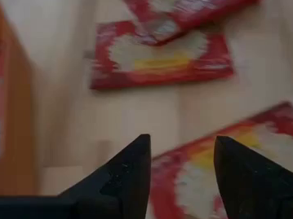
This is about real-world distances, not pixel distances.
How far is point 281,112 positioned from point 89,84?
191 millimetres

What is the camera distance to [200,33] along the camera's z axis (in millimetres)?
299

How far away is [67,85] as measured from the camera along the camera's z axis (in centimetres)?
30.6

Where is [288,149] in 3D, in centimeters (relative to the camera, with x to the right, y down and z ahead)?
(11.8, 3.3, 21.2)

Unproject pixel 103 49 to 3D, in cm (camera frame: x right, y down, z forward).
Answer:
(-4.8, -6.8, 30.4)

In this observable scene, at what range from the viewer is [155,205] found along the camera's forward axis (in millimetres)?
209

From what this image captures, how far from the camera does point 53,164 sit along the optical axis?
0.253 meters

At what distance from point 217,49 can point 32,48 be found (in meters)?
0.234

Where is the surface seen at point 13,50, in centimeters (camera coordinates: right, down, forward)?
(-12.9, -5.7, 26.2)

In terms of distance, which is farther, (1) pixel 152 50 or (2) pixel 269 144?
(1) pixel 152 50

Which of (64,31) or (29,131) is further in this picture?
(64,31)

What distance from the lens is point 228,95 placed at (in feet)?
0.873

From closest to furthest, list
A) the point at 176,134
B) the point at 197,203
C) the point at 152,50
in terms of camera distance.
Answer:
the point at 197,203, the point at 176,134, the point at 152,50

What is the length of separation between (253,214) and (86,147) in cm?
20.5

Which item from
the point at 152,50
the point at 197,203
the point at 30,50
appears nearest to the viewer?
the point at 197,203

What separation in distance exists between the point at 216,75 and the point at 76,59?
0.552 feet

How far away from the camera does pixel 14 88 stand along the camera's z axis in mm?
242

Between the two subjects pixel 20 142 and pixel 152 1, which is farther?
pixel 152 1

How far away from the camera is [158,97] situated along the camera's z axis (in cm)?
27.8

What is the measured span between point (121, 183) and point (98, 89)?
223mm

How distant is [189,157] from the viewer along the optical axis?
226 millimetres

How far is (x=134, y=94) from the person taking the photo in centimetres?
28.4
